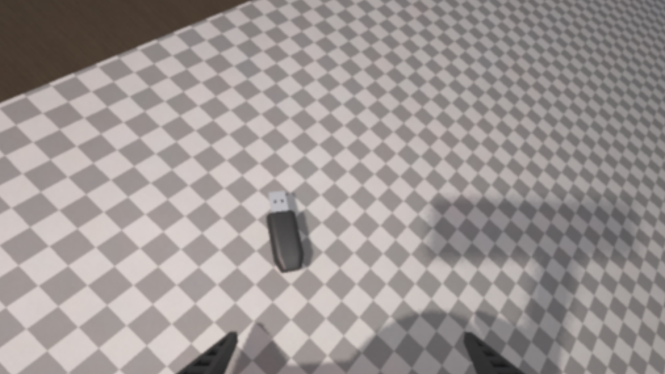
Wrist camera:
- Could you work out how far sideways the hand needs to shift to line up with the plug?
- It comes to 3.2 cm left.
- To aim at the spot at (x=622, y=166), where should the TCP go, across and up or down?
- Go 22.7 cm right and 4.6 cm up.
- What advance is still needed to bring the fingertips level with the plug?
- 3.7 cm forward.
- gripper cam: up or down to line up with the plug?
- Direction: up.
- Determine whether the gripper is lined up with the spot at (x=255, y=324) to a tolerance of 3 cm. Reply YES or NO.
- NO
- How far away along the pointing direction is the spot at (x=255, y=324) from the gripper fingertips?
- About 1.6 cm.
